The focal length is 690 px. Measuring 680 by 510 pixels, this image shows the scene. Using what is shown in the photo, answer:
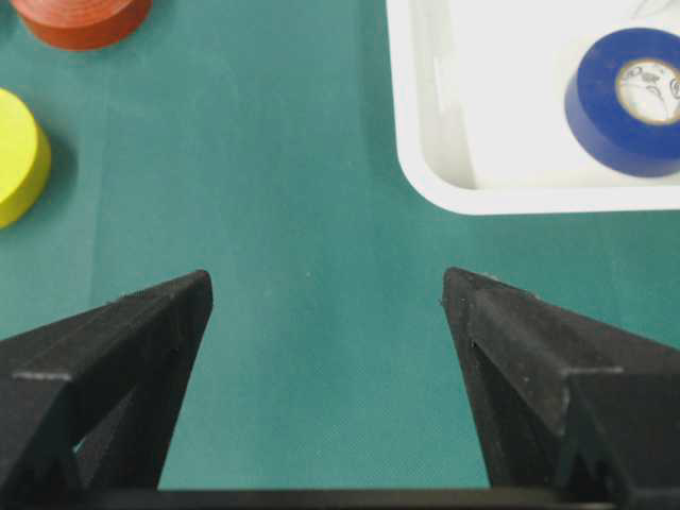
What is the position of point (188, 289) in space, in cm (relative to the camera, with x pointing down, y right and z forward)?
(0.5, -2.9, 13.8)

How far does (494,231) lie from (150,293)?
0.740 feet

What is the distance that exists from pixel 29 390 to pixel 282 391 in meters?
0.218

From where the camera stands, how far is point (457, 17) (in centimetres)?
36.8

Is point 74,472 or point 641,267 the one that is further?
point 641,267

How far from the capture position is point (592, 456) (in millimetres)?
82

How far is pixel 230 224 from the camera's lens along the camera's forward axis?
1.071 feet

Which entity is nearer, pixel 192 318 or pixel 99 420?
pixel 99 420

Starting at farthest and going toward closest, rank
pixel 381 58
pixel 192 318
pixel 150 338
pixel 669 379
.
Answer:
pixel 381 58 > pixel 192 318 > pixel 150 338 > pixel 669 379

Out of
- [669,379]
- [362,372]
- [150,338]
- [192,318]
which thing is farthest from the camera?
[362,372]

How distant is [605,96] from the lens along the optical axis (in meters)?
0.329

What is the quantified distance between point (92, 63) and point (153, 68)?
0.105 ft

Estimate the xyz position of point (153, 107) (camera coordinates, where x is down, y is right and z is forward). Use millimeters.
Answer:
(-80, -92, 349)

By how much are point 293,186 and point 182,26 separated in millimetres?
113

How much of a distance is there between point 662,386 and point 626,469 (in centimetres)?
1.3

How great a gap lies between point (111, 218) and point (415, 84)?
0.507 ft

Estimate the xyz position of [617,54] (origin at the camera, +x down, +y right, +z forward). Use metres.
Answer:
(-0.104, 0.139, 0.338)

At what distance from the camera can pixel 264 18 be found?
0.369 meters

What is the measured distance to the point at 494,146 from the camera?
0.341 m

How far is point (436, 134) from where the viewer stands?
34.1 centimetres

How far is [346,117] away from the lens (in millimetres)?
348

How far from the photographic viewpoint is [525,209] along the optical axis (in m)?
0.288

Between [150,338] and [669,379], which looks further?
[150,338]
